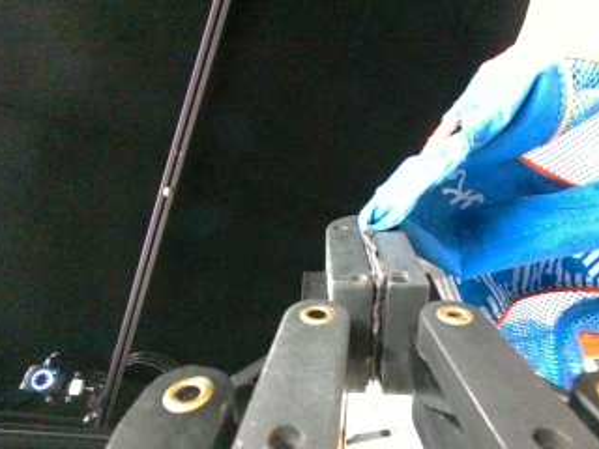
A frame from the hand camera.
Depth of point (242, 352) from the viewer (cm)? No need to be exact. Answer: 132 centimetres
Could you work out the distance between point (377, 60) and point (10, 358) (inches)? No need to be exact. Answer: 51 inches
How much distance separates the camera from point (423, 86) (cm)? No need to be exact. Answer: 112 centimetres
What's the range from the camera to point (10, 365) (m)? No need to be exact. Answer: 1.17 metres
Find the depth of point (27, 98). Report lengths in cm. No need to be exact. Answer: 97 centimetres
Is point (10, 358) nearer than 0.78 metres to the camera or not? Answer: no
